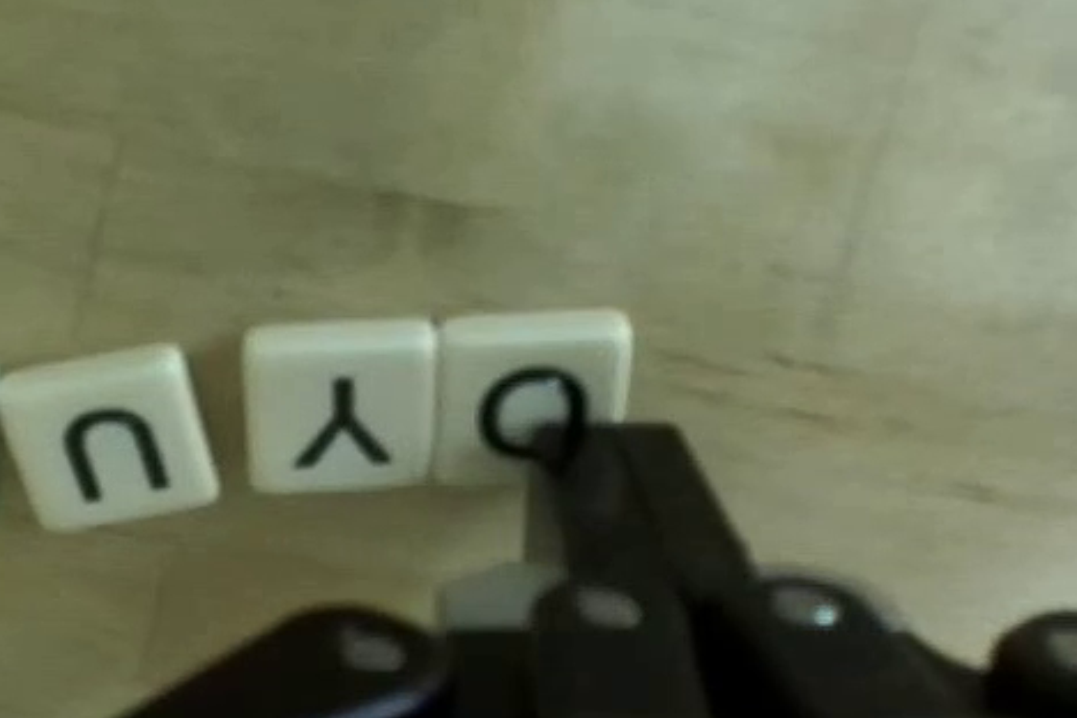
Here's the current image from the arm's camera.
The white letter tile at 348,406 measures 2 centimetres across.
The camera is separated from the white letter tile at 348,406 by 17 centimetres.
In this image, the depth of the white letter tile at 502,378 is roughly 17 centimetres.
